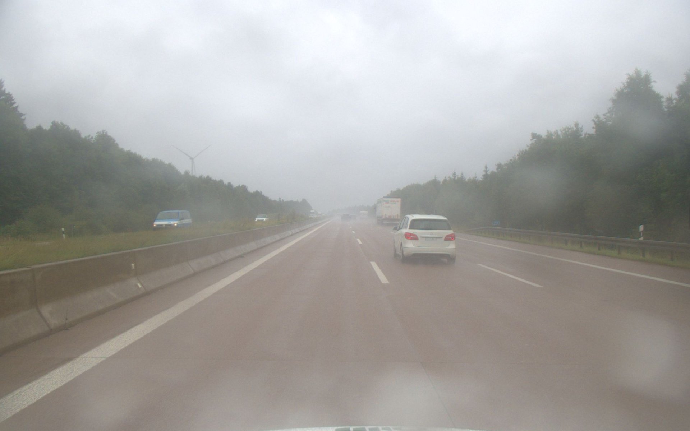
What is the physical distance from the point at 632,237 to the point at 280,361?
20779 mm

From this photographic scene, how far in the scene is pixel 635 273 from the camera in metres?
16.7

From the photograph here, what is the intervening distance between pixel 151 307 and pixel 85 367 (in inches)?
152

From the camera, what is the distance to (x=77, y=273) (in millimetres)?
8162

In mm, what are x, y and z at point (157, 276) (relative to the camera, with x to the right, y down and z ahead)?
(-3836, 1222, 11502)

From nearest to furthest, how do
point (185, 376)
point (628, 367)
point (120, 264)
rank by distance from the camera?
point (185, 376) → point (628, 367) → point (120, 264)

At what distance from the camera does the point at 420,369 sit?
586cm

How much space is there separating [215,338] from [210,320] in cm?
140

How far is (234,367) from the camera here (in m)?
5.89

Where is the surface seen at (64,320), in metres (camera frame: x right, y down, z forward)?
(-3.71, 1.35, 7.52)

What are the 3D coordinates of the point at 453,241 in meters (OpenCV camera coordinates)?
(3.01, 0.84, 17.05)

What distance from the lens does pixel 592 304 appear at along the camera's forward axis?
10.4 metres

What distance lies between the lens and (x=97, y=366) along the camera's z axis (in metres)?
5.79

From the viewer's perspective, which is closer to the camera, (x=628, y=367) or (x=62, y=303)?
(x=628, y=367)

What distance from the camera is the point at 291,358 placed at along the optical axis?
20.0 feet

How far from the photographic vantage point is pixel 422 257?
17.0m

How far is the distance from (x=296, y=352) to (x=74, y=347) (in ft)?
8.14

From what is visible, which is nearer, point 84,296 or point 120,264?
point 84,296

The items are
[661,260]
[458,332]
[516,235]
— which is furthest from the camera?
[516,235]

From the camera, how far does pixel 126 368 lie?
574 centimetres

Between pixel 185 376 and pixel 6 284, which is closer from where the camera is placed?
pixel 185 376

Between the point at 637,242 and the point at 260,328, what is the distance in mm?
19849

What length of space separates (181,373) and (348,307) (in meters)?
4.38
